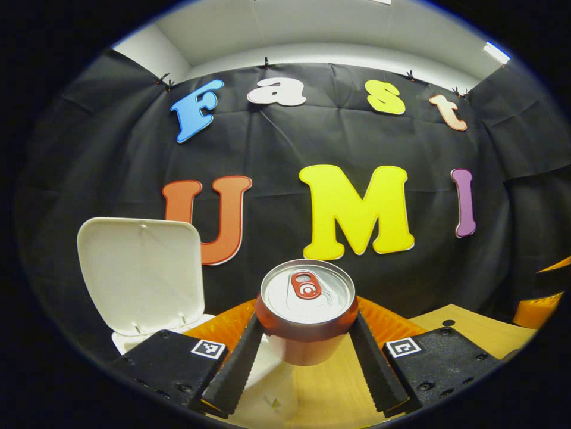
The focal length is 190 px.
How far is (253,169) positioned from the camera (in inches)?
21.46

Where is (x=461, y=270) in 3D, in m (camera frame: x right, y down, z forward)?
(0.654, 0.241, 0.453)

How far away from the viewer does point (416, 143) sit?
1.670 ft

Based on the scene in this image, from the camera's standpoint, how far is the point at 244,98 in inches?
23.62

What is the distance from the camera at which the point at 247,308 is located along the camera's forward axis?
0.12 metres

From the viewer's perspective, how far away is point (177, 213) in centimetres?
52.9

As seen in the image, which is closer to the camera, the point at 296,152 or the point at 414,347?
the point at 414,347

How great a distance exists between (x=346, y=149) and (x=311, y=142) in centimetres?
11.0

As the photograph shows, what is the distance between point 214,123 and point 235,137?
0.13 meters

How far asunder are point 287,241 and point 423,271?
1.452ft

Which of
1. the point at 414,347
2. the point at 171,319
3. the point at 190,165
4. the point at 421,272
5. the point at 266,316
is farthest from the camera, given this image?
the point at 190,165

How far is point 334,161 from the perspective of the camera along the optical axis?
52.0 centimetres

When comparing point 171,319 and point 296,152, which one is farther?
point 296,152

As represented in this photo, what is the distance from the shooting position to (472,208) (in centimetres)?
43.1

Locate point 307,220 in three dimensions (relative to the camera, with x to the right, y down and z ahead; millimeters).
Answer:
(59, 17, 499)

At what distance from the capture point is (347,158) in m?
0.52

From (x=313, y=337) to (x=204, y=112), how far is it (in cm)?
80.2

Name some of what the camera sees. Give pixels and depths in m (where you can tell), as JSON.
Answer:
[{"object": "pop can", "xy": [306, 310], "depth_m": 0.092}, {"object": "garbage bin", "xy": [129, 341]}, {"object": "wooden tabletop", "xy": [466, 330]}]
